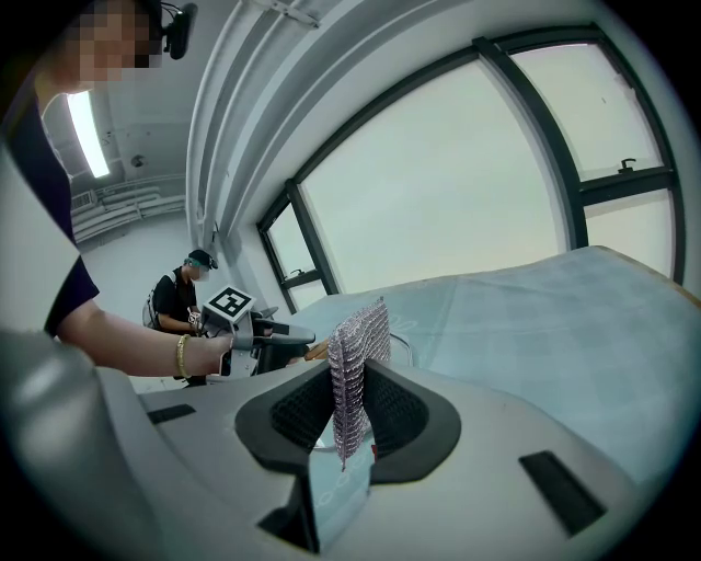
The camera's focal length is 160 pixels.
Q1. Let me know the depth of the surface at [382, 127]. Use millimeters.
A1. Maybe 785 mm.

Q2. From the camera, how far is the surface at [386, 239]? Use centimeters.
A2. Depth: 106.2 cm.

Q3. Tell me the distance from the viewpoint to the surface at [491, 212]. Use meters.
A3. About 0.629 m.

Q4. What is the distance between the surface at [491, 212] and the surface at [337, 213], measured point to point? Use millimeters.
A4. I'd say 1009 mm.

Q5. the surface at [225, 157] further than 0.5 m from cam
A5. Yep

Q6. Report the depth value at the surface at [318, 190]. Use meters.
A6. Looks like 1.276 m.

